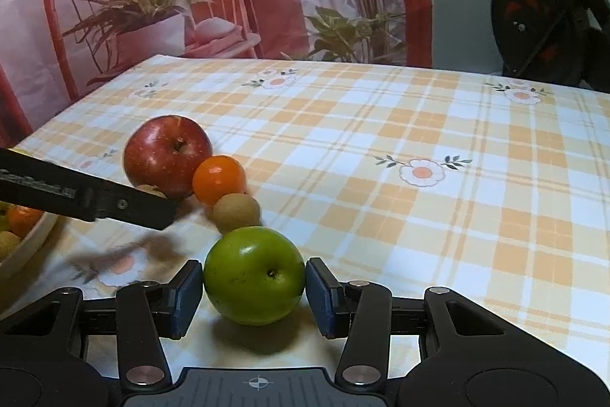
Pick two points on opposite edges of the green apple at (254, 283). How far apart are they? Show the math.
True size: about 3.8 cm
Edge pixels: (254, 226), (254, 325)
Apparent size = 325 - 226 = 99 px
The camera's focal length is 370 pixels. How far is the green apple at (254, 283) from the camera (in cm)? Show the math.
Distance = focal length * true size / apparent size = 370 * 3.8 / 99 = 14.2 cm
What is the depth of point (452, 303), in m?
0.08
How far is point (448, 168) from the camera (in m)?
0.22
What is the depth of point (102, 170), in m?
0.34
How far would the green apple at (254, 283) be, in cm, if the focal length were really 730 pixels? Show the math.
Distance = focal length * true size / apparent size = 730 * 3.8 / 99 = 28.0 cm
